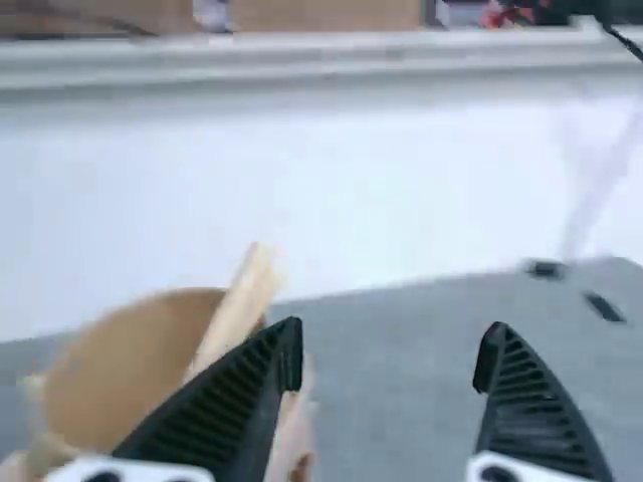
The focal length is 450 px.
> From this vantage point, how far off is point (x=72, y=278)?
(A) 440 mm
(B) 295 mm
A
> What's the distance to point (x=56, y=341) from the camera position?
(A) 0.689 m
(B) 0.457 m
B
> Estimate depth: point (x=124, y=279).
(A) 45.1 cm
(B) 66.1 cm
A
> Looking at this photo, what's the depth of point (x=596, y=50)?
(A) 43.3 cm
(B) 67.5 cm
A
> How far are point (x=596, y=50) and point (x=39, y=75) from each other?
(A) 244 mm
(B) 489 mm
B
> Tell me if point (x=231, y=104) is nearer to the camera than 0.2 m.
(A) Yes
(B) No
B
